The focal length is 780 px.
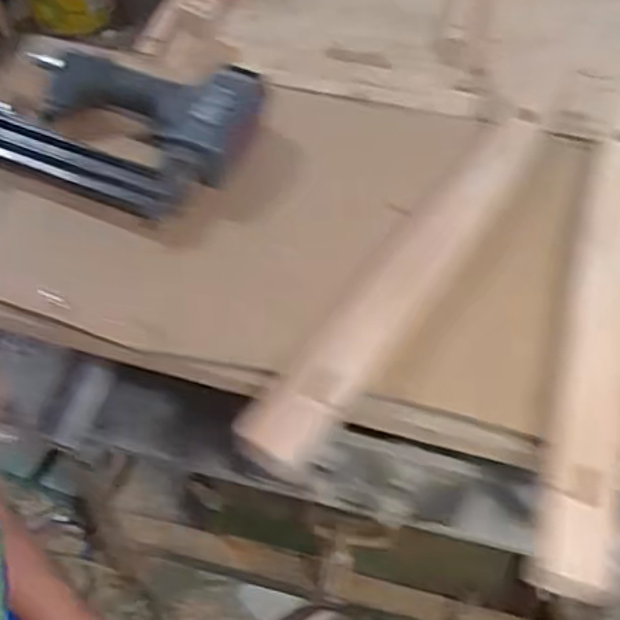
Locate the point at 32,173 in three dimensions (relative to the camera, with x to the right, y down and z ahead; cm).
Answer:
(-24.2, -11.9, 67.1)

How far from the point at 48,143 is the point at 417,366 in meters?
0.36

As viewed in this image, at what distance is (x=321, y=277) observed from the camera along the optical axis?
2.049 ft

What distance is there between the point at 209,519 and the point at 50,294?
98.2cm

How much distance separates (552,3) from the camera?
3.680 feet

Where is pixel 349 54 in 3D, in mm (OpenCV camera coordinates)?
(52, -338, 1028)

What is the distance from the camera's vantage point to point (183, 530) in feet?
4.34

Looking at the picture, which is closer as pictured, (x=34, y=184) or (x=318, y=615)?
(x=34, y=184)

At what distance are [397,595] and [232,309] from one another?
2.728 ft

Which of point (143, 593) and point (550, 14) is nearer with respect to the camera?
point (550, 14)

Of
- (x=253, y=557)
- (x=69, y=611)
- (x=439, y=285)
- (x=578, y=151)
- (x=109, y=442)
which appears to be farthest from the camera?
(x=253, y=557)

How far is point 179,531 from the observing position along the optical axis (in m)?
1.32

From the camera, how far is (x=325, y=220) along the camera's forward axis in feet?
2.15

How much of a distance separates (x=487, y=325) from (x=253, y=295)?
7.28 inches

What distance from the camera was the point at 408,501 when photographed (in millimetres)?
675

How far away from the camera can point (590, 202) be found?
26.03 inches

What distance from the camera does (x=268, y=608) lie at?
1.44 metres

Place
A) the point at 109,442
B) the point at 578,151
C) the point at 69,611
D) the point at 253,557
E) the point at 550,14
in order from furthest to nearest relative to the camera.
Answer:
the point at 253,557 → the point at 550,14 → the point at 109,442 → the point at 578,151 → the point at 69,611

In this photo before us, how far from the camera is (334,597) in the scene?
1.25 m

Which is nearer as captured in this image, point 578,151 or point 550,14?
point 578,151

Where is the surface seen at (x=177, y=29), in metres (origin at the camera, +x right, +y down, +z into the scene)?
(-0.171, -0.362, 0.996)

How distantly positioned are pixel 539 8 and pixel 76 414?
0.86 metres

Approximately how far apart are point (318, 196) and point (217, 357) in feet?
0.58
